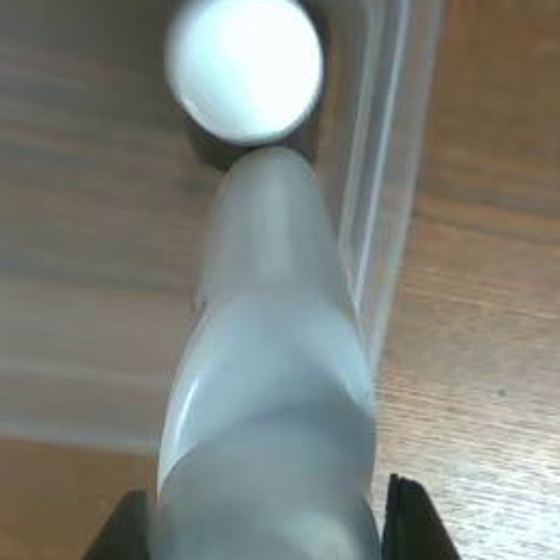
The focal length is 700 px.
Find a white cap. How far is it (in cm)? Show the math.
Pixel: (244, 52)
Edge pixels: (166, 61), (322, 61)
Apparent size = 322 − 166 = 156 px
Actual size ≈ 3.1 cm
Depth = focal length × actual size ÷ apparent size = 700 × 3.1 ÷ 156 = 13.9 cm
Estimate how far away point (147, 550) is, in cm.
7.4
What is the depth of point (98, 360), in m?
0.280
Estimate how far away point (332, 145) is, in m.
0.254
